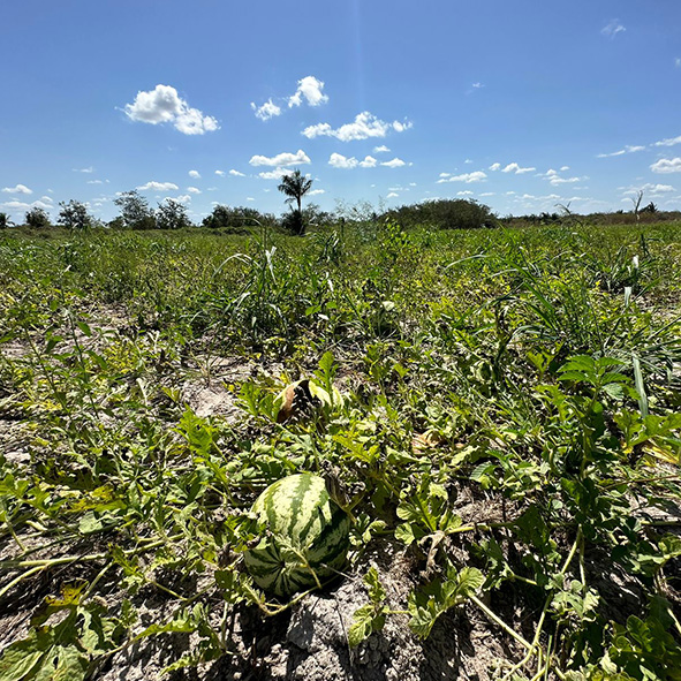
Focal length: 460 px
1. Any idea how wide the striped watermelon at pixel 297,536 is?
19.7 centimetres.
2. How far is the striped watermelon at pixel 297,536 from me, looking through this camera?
87.4 centimetres.
